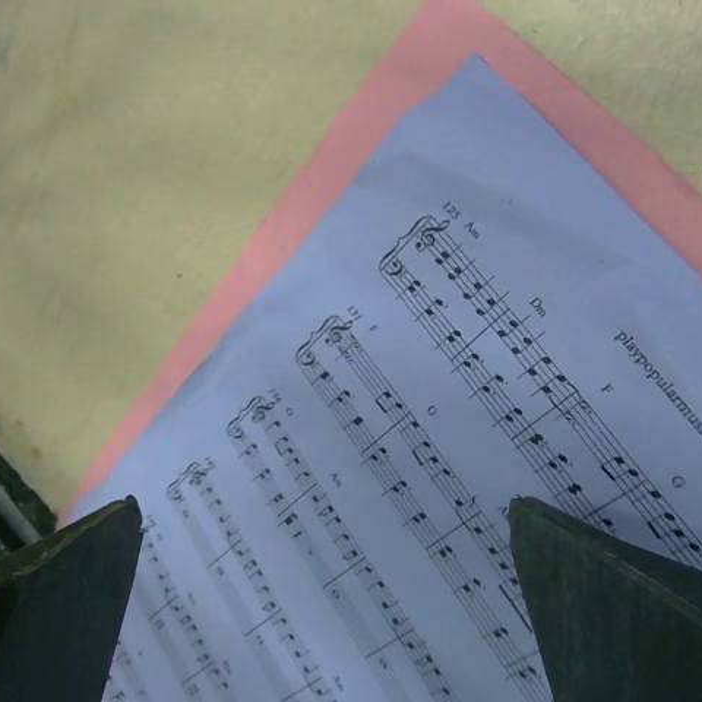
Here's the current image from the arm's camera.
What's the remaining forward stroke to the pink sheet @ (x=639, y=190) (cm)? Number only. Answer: 4.8
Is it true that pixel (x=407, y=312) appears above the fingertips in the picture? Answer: yes
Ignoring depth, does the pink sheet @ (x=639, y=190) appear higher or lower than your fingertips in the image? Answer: higher
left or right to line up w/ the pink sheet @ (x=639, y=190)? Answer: right
